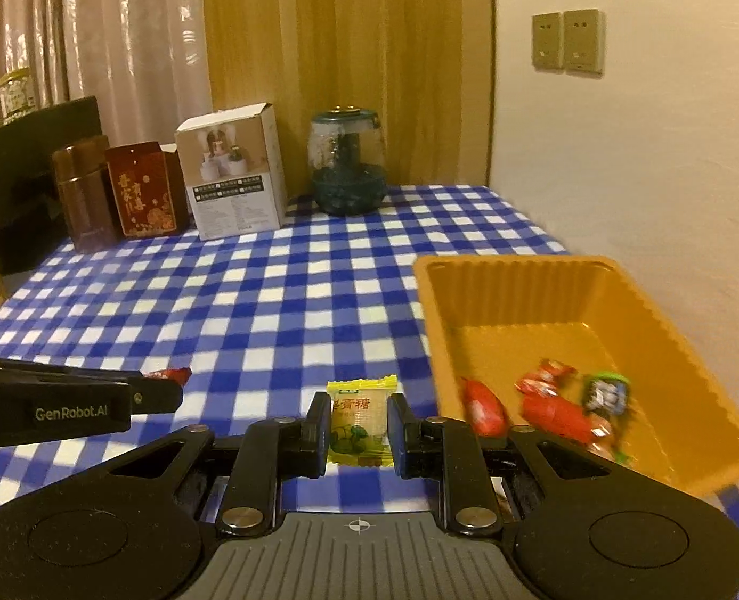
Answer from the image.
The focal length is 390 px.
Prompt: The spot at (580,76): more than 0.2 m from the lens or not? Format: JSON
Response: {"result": true}

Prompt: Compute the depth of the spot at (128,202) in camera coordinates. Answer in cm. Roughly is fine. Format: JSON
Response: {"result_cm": 57}

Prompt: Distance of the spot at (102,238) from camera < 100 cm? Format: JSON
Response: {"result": true}

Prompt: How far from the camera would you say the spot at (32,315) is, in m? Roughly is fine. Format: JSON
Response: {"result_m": 0.42}

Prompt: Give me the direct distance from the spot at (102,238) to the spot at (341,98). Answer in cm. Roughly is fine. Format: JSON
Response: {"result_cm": 48}

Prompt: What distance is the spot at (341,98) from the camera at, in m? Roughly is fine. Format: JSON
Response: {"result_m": 0.63}

